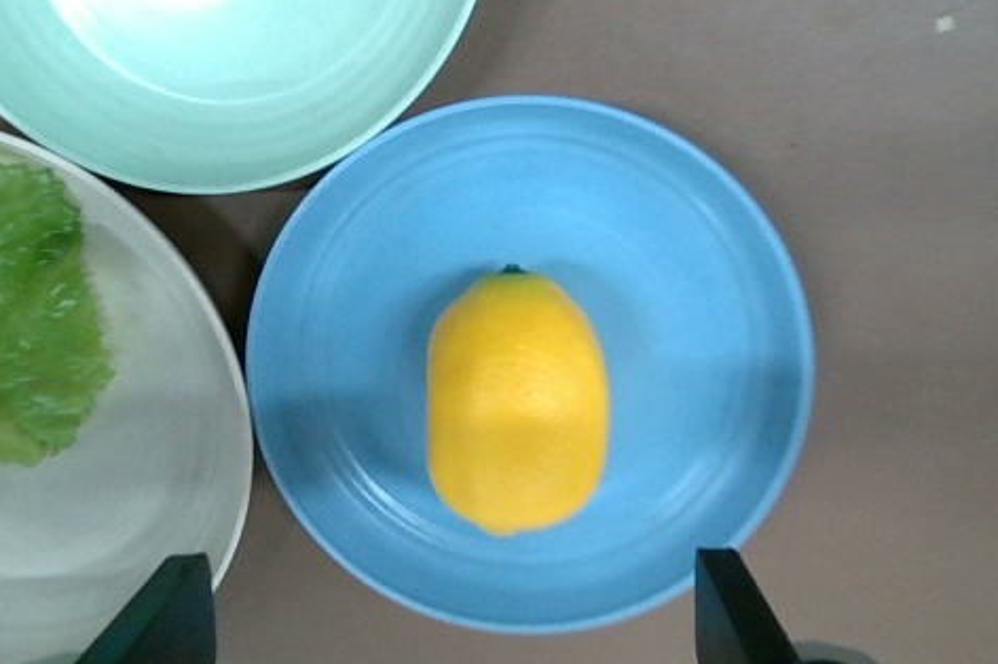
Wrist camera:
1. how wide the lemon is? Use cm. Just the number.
5.8
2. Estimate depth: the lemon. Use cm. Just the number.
25.5
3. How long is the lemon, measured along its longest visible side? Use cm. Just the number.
8.4
